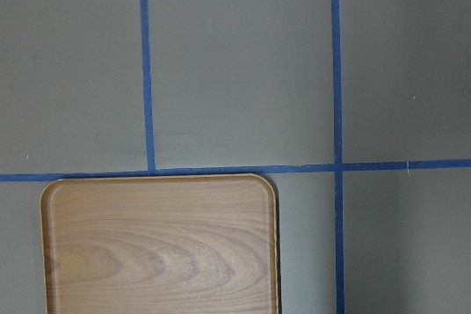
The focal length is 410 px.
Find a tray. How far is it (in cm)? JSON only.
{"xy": [163, 260], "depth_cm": 53.7}
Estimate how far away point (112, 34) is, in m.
0.523
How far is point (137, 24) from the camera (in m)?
0.520
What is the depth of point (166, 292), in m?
0.540
